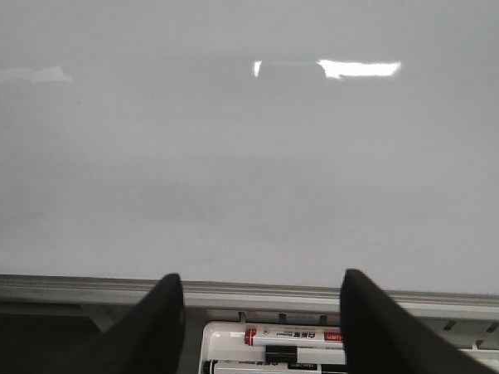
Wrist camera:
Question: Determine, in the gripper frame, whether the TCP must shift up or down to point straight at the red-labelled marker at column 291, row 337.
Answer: down

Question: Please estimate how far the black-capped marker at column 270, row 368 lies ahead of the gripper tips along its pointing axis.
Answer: around 20.8 cm

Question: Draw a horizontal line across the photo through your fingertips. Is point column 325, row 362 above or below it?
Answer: below

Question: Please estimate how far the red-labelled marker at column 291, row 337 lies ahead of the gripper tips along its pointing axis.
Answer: around 23.0 cm

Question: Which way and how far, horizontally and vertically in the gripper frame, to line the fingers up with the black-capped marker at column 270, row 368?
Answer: right 0.8 cm / down 22.6 cm

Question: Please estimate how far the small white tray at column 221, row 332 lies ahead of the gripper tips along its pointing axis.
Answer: around 24.0 cm

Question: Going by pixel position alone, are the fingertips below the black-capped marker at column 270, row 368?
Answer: no

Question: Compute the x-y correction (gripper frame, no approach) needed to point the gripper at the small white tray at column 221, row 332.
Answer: left 4.1 cm / down 21.1 cm

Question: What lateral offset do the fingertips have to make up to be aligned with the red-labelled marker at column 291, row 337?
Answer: right 2.9 cm

